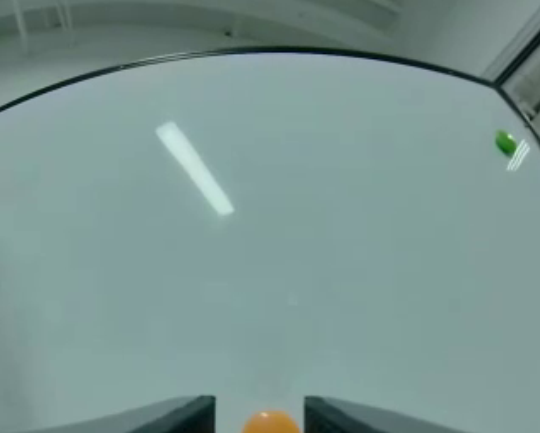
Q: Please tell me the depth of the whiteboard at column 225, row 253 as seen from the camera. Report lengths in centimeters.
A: 16.0
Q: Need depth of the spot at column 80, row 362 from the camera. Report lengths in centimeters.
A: 11.6
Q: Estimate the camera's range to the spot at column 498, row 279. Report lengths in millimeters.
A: 153
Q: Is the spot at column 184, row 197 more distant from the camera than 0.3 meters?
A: No.
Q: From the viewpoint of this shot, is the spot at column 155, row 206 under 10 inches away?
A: Yes.
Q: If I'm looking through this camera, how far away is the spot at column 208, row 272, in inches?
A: 6.0
